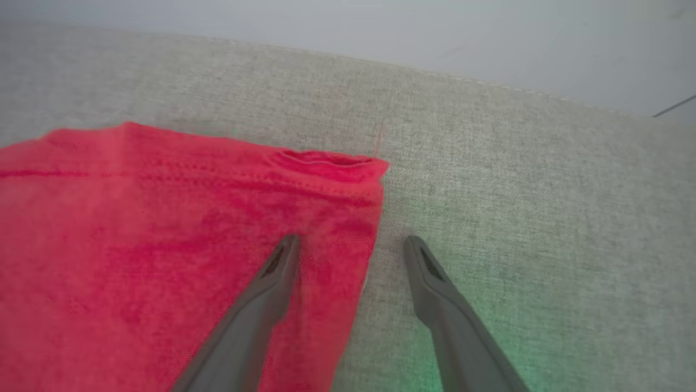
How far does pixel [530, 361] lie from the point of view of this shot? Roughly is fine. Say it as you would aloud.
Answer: Four inches
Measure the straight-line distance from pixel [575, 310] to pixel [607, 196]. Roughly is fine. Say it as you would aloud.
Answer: Two inches
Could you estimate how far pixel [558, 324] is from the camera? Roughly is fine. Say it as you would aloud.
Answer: Four inches
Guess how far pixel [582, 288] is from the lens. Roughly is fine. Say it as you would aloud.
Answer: Four inches
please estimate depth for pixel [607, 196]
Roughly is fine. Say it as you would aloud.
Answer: Five inches
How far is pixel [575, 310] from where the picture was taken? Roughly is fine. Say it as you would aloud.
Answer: Four inches
